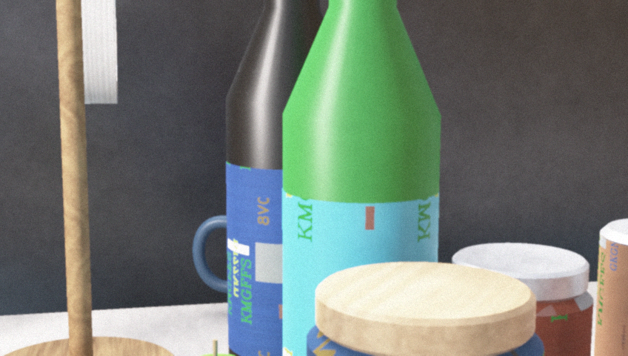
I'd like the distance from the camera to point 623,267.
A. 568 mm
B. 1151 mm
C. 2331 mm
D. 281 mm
A
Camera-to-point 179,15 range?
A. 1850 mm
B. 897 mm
B
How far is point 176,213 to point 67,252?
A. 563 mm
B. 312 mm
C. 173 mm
B
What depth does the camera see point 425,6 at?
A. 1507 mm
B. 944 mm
B
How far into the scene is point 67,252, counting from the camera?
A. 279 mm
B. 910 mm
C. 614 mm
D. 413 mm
C
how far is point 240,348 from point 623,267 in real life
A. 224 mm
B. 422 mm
A
